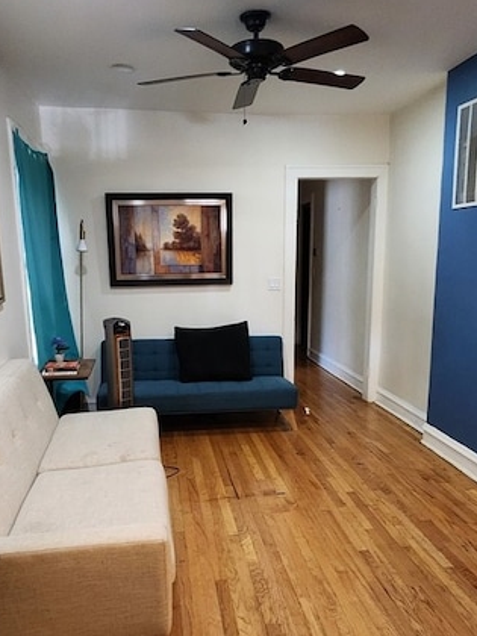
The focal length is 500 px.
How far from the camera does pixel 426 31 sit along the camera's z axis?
2.96 m

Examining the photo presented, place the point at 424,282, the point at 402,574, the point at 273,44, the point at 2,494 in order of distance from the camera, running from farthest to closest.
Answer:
1. the point at 424,282
2. the point at 273,44
3. the point at 402,574
4. the point at 2,494

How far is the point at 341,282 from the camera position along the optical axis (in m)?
5.65

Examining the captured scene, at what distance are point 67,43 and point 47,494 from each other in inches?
99.2

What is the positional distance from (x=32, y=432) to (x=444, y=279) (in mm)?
2951

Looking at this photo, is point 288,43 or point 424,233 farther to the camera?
point 424,233

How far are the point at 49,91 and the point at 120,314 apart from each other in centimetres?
182

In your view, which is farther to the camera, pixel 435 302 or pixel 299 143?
pixel 299 143

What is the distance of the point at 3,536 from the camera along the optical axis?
157 centimetres

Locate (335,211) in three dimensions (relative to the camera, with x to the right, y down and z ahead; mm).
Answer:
(1071, -1160, 5837)

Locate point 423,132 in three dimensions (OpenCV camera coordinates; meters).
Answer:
(1.43, -1.42, 4.14)

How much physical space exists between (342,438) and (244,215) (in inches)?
83.9

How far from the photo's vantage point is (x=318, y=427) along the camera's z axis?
13.6 feet

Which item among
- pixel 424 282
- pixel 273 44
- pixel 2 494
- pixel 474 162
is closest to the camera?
pixel 2 494

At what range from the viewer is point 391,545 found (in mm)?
2468

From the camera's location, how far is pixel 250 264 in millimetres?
4657

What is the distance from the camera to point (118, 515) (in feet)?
6.15

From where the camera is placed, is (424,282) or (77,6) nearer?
(77,6)

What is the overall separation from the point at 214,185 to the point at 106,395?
2064 millimetres

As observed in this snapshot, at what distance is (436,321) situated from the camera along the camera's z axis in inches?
149

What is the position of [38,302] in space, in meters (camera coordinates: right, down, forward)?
(-1.38, -0.09, 3.36)

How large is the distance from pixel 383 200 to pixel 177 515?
339cm

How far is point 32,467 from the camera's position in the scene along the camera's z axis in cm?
229
